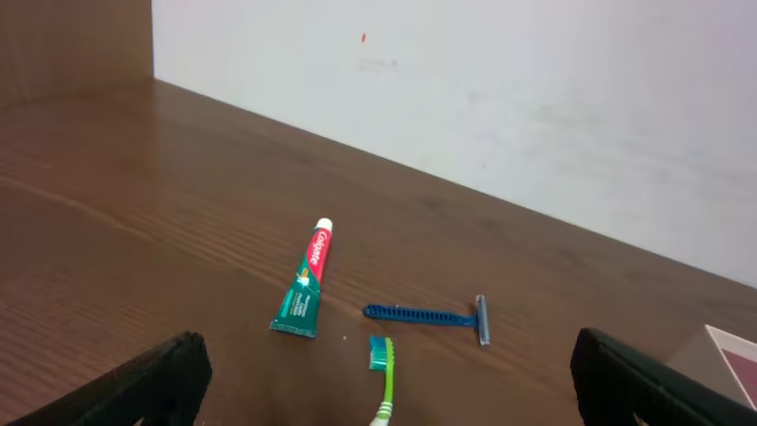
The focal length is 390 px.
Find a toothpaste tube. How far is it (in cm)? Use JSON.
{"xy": [296, 320], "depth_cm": 29.7}
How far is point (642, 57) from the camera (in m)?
0.483
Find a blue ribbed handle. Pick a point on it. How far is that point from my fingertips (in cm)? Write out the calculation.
Where the fingertips would meet: at (377, 350), depth ≈ 9.5 cm
Blue ribbed handle: at (385, 312), depth ≈ 33.4 cm
Forward = object depth − fingertip depth = 33.4 − 9.5 = 23.9 cm
Right of the fingertips ≈ 0.4 cm
Down from the fingertips ≈ 5.2 cm
Distance = √(forward² + right² + down²) = √(23.9² + 0.4² + 5.2²) = 24.5 cm
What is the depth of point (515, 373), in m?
0.320
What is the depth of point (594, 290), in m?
0.461
